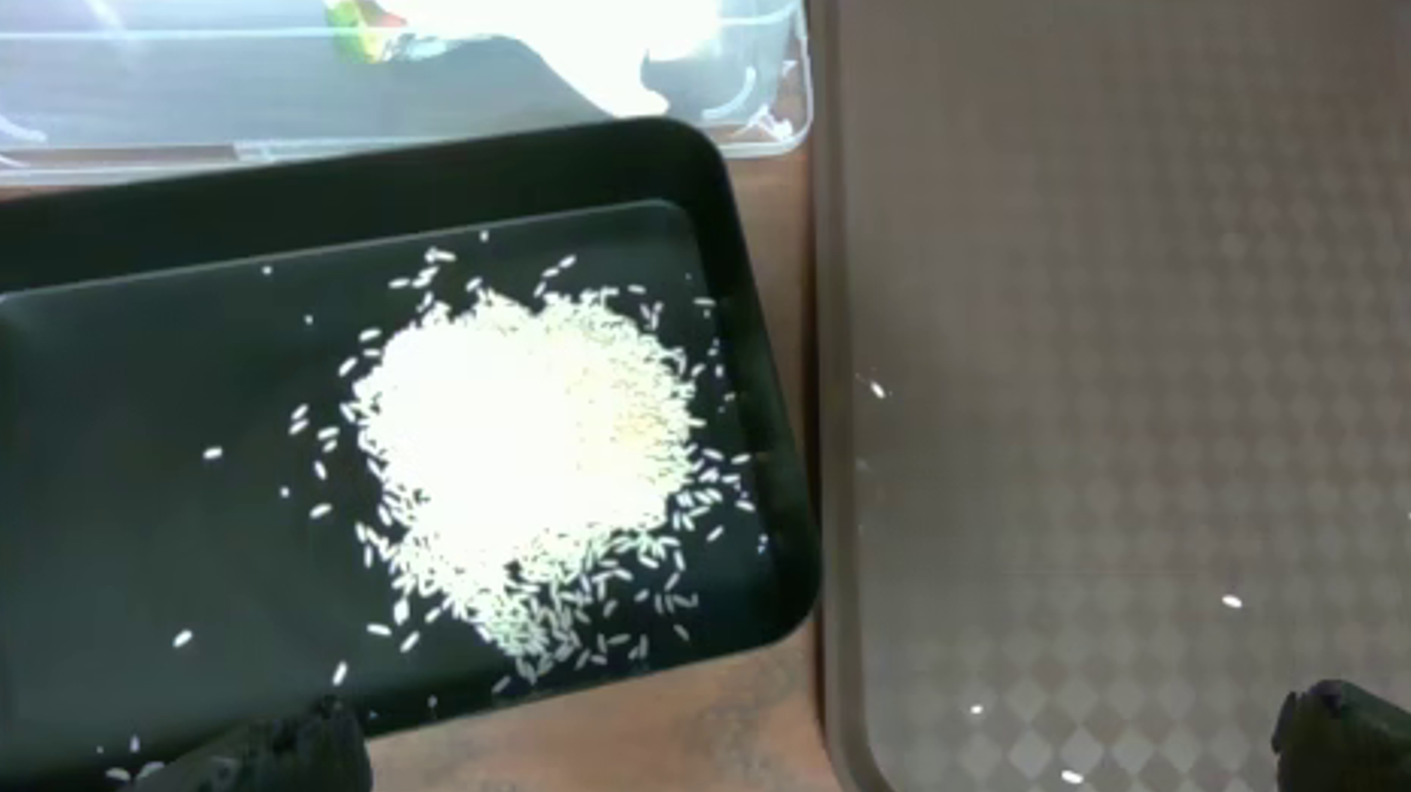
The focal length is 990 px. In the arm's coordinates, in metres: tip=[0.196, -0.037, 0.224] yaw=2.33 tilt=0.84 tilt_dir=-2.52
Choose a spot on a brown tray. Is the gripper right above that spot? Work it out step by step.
Brown tray: at (1209, 484)
Going straight down, the gripper lands at: (696, 769)
Error right in the picture ≈ 0.185 m
Error up in the picture ≈ 0.102 m
Picture right, in the arm's axes = (cos(yaw), sin(yaw)) = (cos(2.33), sin(2.33)) = (-0.688, 0.725)
Picture up, in the arm's axes = (-sin(yaw), cos(yaw)) = (-0.725, -0.688)
Move = error right × picture right + error up × picture up = 0.185 × (-0.688, 0.725) + 0.102 × (-0.725, -0.688) = (-0.201, 0.064) m
New position = tip + move = (0.196, -0.037) + (-0.201, 0.064) = (-0.005, 0.027) m
Distance to move = √((-0.201)² + 0.064²) = 0.211 m
Lined up (within 0.02 m)? 0.211 ≥ 0.02, so no
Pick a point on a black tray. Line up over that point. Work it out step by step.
Black tray: at (95, 332)
Going straight down, the gripper lands at: (696, 769)
Error right in the picture ≈ -0.210 m
Error up in the picture ≈ 0.137 m
Picture right, in the arm's axes = (cos(yaw), sin(yaw)) = (cos(2.33), sin(2.33)) = (-0.688, 0.725)
Picture up, in the arm's axes = (-sin(yaw), cos(yaw)) = (-0.725, -0.688)
Move = error right × picture right + error up × picture up = -0.210 × (-0.688, 0.725) + 0.137 × (-0.725, -0.688) = (0.045, -0.247) m
New position = tip + move = (0.196, -0.037) + (0.045, -0.247) = (0.241, -0.284) m
Distance to move = √(0.045² + (-0.247)²) = 0.251 m
Lined up to begin with (within 0.02 m)? 0.251 ≥ 0.02, so no
